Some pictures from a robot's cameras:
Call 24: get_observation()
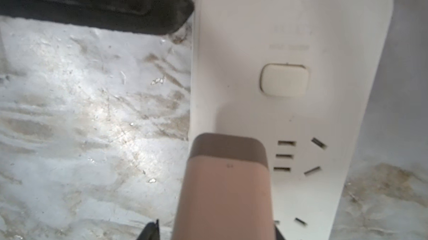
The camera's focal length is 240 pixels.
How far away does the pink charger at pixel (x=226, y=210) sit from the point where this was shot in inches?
about 2.5 inches

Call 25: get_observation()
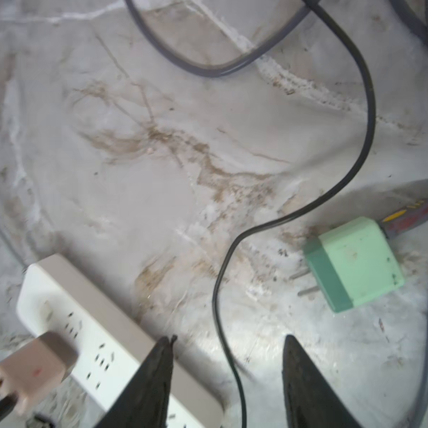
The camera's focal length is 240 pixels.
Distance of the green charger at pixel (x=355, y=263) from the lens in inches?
about 5.5 inches

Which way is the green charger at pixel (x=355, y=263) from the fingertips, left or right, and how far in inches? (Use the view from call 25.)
right: 2.9 inches

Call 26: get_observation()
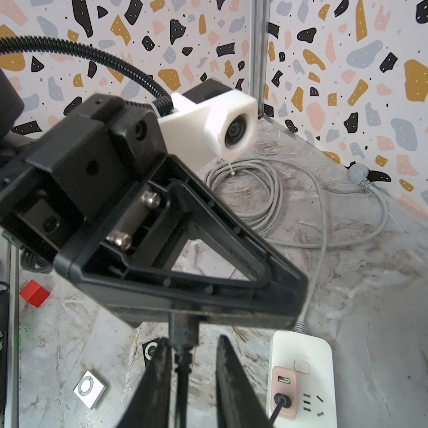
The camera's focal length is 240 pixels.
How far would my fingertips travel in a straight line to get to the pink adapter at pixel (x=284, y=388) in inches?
about 8.7 inches

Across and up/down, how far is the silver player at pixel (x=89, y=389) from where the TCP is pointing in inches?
left: 5.9 inches, down: 10.8 inches

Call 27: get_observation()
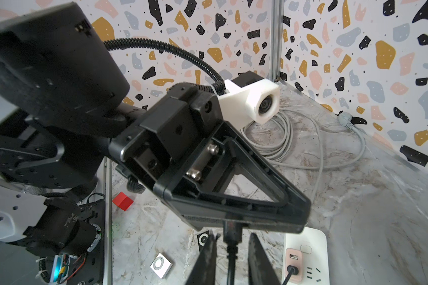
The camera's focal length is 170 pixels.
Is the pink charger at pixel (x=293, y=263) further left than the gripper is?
no

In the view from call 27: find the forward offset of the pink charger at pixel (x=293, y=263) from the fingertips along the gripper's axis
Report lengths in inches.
about 3.8 inches

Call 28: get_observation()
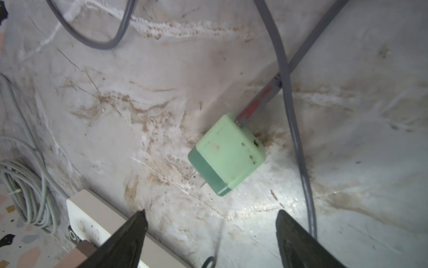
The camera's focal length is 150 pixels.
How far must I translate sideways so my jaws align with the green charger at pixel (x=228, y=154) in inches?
right: 0.4 inches

